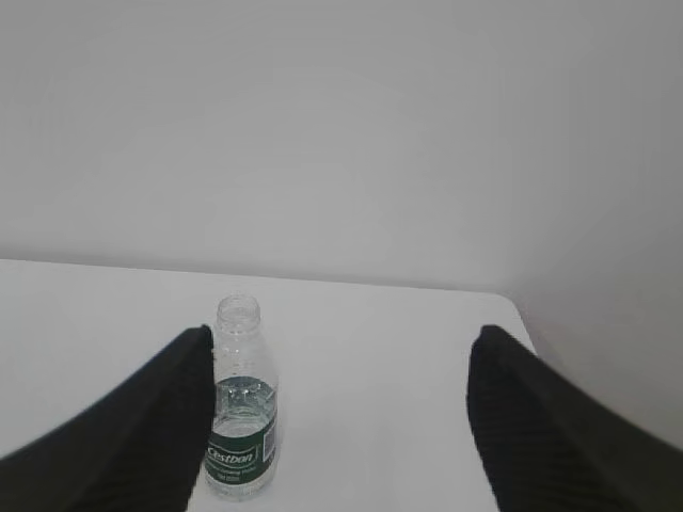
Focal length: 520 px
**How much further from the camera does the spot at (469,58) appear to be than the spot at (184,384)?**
approx. 45.8 centimetres

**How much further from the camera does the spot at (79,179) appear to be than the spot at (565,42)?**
approx. 8.8 centimetres

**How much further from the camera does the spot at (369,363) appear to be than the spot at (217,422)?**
approx. 19.2 centimetres

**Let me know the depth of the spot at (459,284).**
approx. 72.1 centimetres

